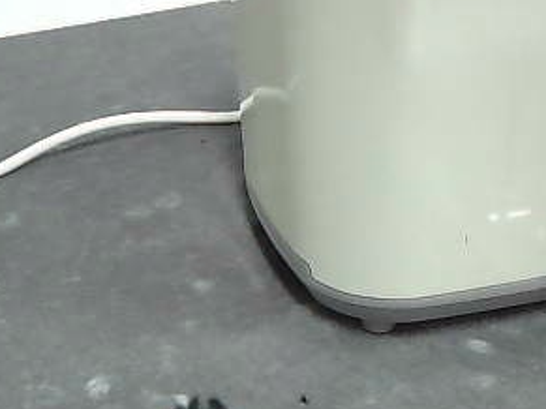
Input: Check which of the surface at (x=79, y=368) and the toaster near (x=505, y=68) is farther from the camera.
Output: the surface at (x=79, y=368)
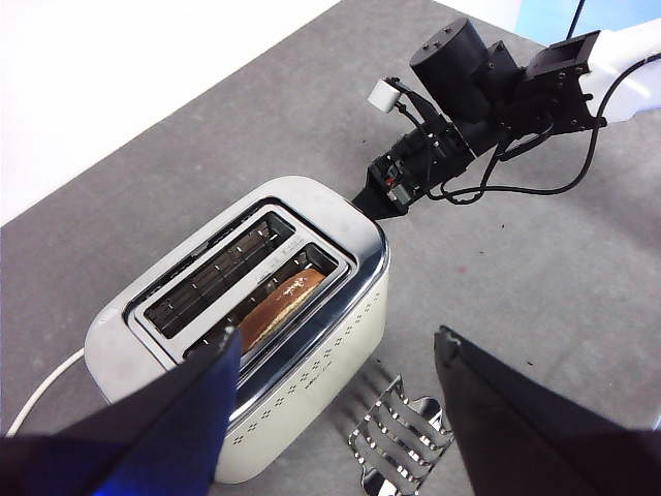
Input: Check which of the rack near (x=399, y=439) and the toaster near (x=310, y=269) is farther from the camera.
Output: the rack
